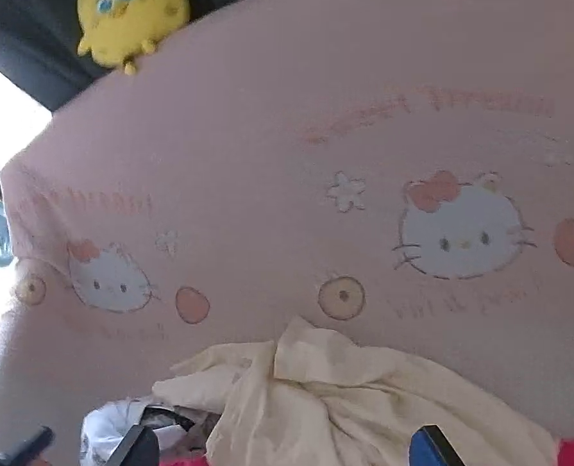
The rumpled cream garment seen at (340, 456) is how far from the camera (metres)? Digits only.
0.391
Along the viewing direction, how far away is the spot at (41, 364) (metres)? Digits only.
0.580
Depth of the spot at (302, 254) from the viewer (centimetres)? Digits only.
56.5
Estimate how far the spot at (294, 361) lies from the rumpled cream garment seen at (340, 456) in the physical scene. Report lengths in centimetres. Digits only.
13.9
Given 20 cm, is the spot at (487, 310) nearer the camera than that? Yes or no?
No.
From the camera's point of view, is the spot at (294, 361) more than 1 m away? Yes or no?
No.
